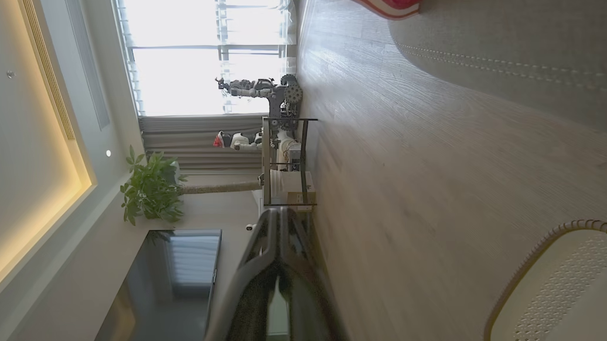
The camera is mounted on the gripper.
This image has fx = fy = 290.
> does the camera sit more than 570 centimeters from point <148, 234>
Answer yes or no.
No.
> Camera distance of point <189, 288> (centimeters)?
257.7 centimeters.
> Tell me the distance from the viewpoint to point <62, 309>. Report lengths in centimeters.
237.7 centimeters.
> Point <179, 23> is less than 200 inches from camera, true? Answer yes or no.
Yes.
